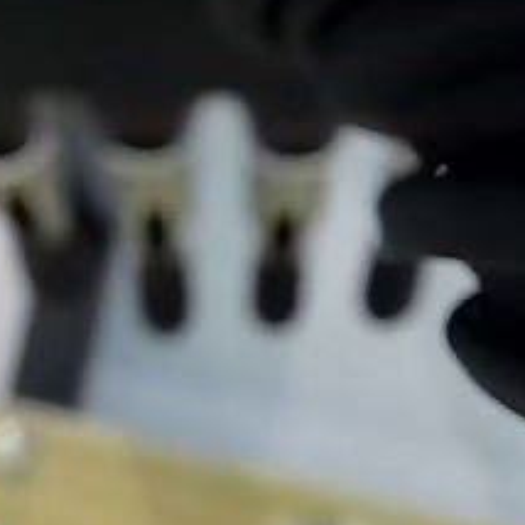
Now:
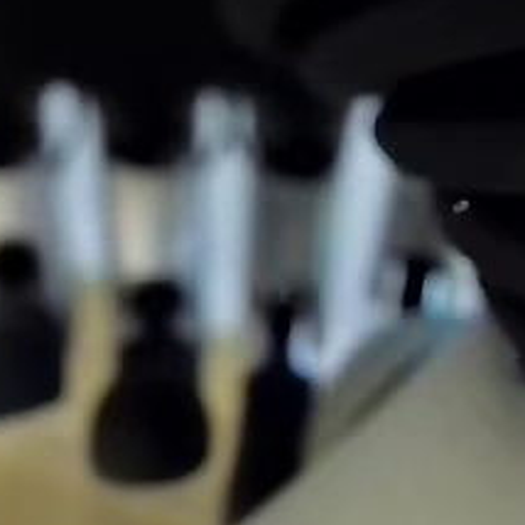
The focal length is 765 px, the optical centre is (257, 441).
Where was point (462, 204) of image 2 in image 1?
on the gripper
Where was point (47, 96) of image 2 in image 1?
on the gripper
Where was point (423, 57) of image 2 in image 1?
on the gripper
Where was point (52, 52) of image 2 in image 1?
on the gripper
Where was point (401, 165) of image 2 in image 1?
on the gripper
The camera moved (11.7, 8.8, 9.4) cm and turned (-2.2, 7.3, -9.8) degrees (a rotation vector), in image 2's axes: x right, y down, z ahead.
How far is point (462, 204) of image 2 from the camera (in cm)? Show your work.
Same point in image 1: it moves with the camera, so can't triangulate
Depth ≈ 7.2 cm
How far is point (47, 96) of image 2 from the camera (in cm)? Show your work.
Same point in image 1: it moves with the camera, so can't triangulate
Depth ≈ 9.5 cm
